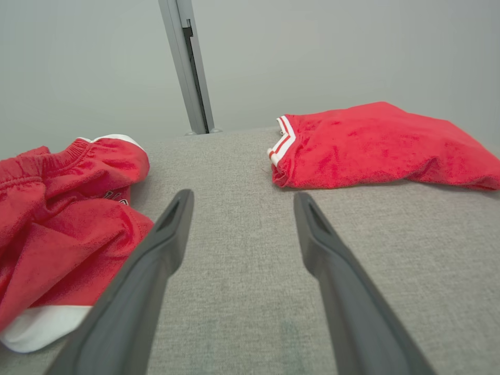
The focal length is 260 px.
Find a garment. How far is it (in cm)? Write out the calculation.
Pixel: (369, 144)
Edges: (275, 144), (482, 146)
Span in pixels = √((482 − 275)² + (146 − 144)²) = 207 px
True span ≈ 20.4 cm
Depth = focal length × true span ÷ span in pixels = 260 × 20.4 ÷ 207 = 25.6 cm
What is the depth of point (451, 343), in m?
0.13
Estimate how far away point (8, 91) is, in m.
0.63
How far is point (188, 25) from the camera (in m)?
0.56
